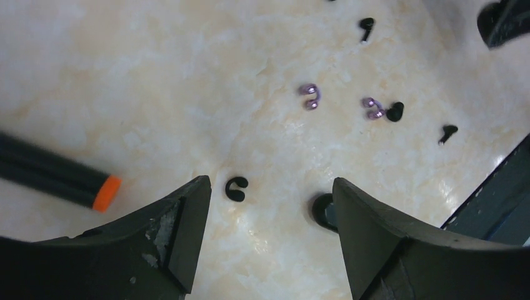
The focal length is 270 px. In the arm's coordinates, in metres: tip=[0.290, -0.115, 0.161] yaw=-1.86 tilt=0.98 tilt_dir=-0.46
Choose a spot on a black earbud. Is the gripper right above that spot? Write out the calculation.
Black earbud: at (236, 195)
Where the gripper would land: (236, 179)
Error right in the picture: about 0.000 m
Error up in the picture: about -0.017 m
Picture right, in the arm's axes = (cos(yaw), sin(yaw)) = (cos(-1.86), sin(-1.86)) = (-0.285, -0.958)
Picture up, in the arm's axes = (-sin(yaw), cos(yaw)) = (0.958, -0.285)
Move = error right * picture right + error up * picture up = 0.000 * (-0.285, -0.958) + (-0.017) * (0.958, -0.285) = (-0.016, 0.005) m
Target = tip + move = (0.290, -0.115) + (-0.016, 0.005) = (0.274, -0.110) m
Length of the move = sqrt((-0.016)^2 + 0.005^2) = 0.017 m
Lined up (within 0.02 m)? 0.017 < 0.02, so yes
